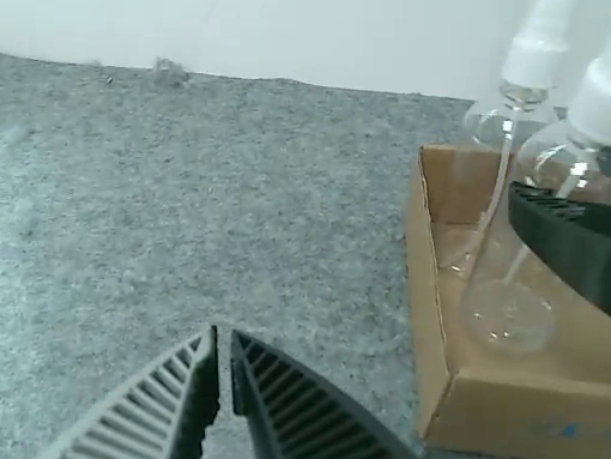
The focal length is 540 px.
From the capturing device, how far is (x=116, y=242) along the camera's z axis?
0.308 m

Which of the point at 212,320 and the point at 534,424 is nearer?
the point at 534,424

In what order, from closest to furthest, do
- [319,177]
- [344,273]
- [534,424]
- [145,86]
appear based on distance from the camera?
[534,424] < [344,273] < [319,177] < [145,86]

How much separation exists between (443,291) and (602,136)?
5.23 inches

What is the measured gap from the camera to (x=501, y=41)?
41.9 cm

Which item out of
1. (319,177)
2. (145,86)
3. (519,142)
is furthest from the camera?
(145,86)

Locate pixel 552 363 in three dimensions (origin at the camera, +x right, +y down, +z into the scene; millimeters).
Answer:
(115, 63, 258)

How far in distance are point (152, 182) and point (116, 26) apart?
181 mm

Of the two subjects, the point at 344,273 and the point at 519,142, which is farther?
the point at 344,273

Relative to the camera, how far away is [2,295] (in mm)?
275

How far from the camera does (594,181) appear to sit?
0.180m

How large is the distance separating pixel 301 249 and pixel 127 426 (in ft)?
0.731

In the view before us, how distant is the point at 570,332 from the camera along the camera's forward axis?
0.891ft

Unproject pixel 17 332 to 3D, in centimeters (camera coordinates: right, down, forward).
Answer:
(-14.2, 5.1, 25.7)

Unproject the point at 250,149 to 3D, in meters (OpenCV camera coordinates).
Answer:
(-0.039, -0.057, 0.384)

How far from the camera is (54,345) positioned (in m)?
0.253

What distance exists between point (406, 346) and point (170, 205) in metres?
0.168

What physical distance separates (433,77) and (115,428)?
1.346ft

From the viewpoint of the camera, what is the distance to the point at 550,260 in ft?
0.538

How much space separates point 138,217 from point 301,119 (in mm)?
156

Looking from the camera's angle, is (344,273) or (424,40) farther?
(424,40)

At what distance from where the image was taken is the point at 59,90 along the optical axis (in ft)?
1.440

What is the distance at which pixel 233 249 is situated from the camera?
12.08 inches
